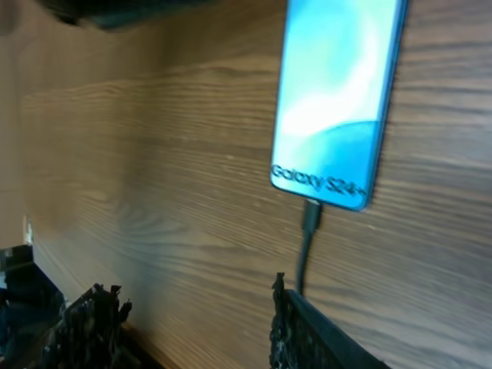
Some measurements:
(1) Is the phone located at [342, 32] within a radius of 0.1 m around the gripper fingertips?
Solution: No.
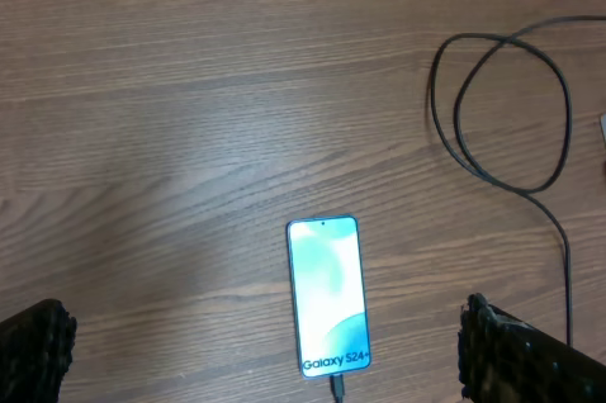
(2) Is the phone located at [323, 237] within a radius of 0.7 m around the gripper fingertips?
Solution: Yes.
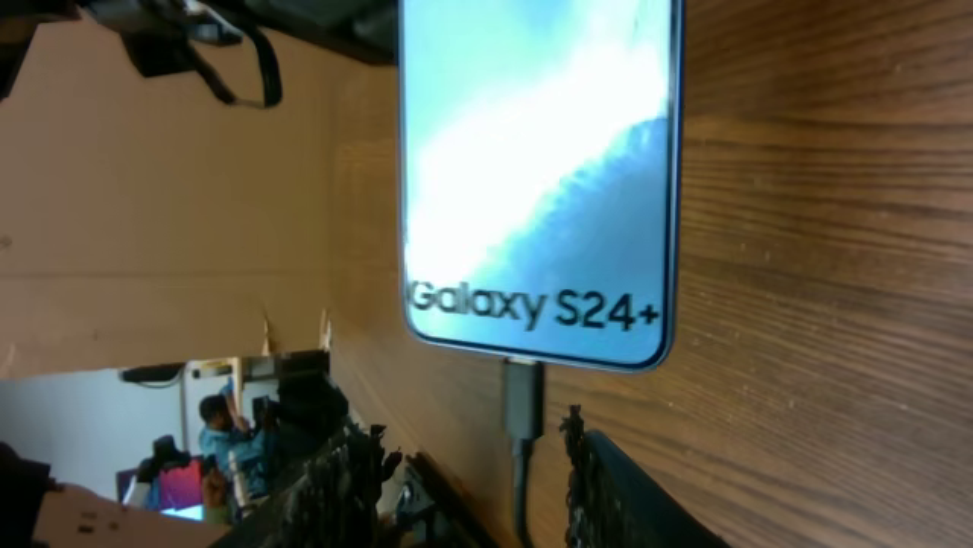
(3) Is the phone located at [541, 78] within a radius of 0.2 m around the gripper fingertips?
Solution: Yes.
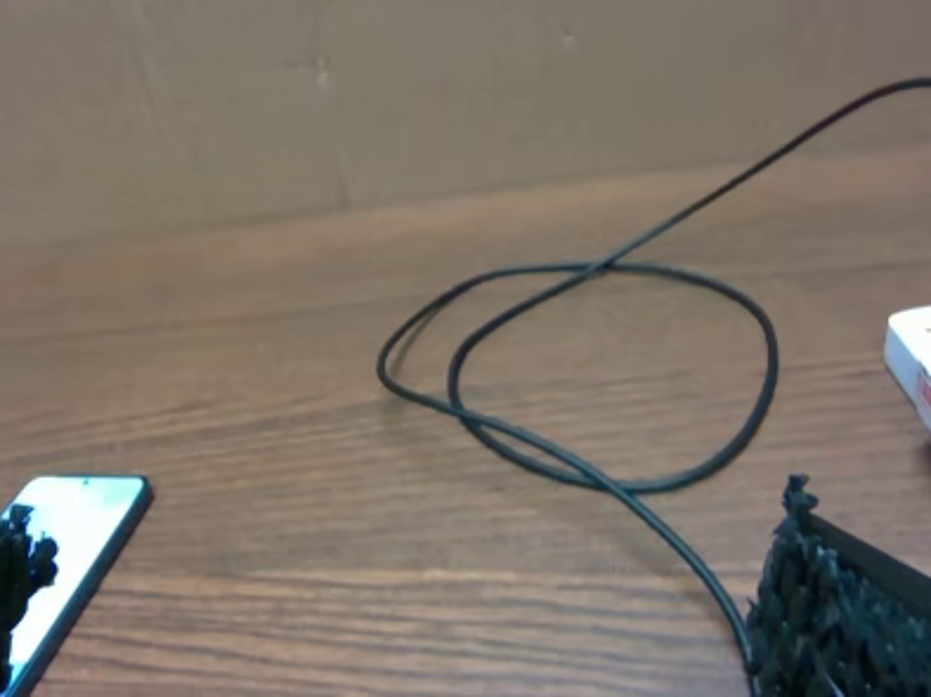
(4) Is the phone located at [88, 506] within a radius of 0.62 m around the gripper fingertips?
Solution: Yes.
